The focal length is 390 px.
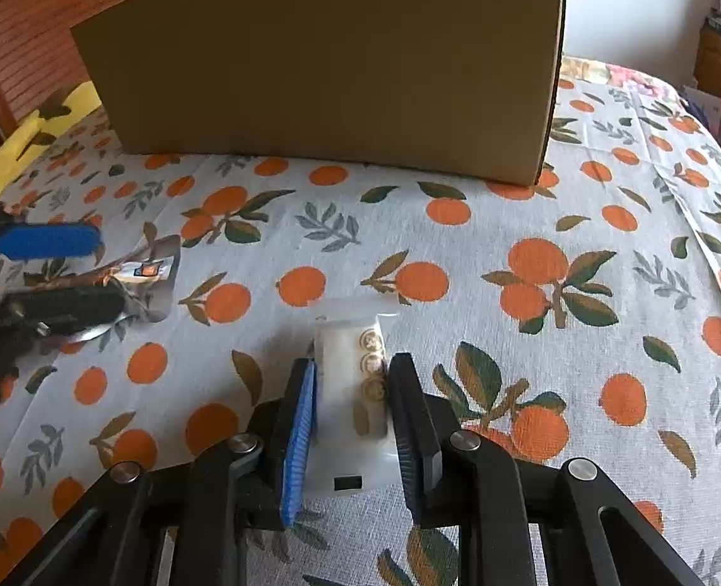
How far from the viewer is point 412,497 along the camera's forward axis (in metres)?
0.074

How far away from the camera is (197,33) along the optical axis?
15.8 cm

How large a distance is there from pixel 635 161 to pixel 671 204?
1.64 inches

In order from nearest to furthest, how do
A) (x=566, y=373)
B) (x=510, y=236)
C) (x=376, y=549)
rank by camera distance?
(x=376, y=549)
(x=566, y=373)
(x=510, y=236)

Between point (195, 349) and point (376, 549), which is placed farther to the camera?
point (195, 349)

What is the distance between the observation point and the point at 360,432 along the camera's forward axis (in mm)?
106

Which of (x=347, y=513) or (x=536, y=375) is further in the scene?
(x=536, y=375)

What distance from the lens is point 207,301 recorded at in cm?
15.8

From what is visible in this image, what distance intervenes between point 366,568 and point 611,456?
3.31 inches

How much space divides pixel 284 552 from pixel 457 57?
0.632 feet

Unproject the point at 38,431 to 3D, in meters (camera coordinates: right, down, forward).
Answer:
(-0.142, 0.065, 0.120)

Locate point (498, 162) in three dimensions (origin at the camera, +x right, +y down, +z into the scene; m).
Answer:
(0.069, -0.064, 0.176)

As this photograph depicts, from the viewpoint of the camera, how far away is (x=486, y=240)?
6.42 inches

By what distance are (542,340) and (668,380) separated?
57 millimetres

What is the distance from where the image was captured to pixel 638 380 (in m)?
0.114

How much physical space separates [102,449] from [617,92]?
427 millimetres

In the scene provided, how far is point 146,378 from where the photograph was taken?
0.447ft

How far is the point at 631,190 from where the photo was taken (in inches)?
6.88

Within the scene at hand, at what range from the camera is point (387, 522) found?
99mm

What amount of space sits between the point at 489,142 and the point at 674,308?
0.116 metres

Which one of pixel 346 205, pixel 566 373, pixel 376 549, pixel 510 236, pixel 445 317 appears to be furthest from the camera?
pixel 346 205

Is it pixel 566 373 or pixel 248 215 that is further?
pixel 248 215

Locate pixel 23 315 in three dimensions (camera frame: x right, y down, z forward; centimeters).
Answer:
(-11.8, 1.0, 9.8)
